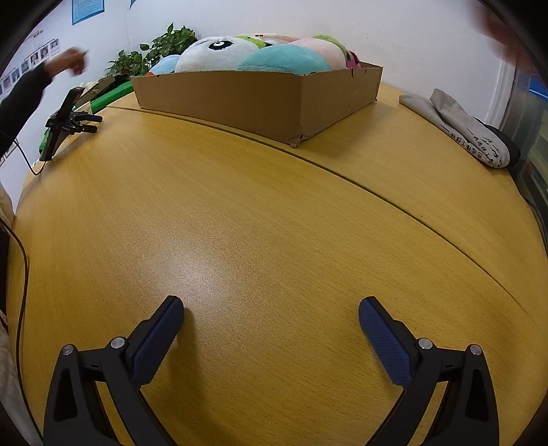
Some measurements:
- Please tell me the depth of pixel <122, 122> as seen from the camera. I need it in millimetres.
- 337 mm
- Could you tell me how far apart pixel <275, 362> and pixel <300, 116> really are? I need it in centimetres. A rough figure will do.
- 20 cm
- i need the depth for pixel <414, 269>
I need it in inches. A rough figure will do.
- 5 in
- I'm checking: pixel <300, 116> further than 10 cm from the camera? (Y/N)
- Y
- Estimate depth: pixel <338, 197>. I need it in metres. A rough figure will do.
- 0.17 m
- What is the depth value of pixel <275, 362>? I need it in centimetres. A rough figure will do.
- 10 cm
